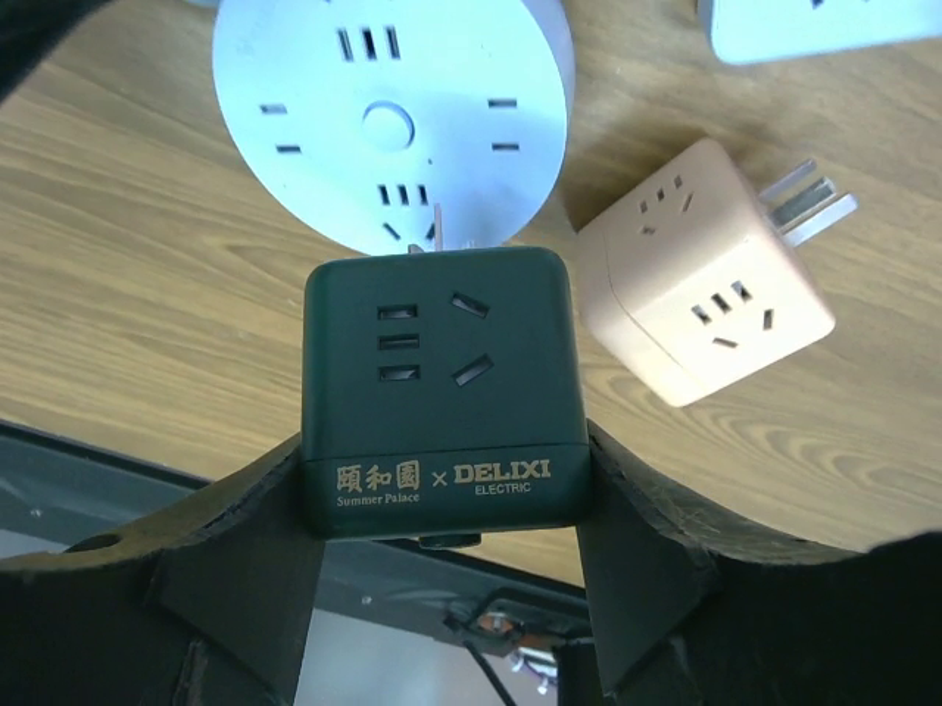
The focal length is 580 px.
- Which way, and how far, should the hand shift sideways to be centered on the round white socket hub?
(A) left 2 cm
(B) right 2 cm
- A
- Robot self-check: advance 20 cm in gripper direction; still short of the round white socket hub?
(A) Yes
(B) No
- B
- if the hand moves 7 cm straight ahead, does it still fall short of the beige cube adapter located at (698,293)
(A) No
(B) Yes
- A
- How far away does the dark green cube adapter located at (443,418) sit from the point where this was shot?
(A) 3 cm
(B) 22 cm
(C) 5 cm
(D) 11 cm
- D
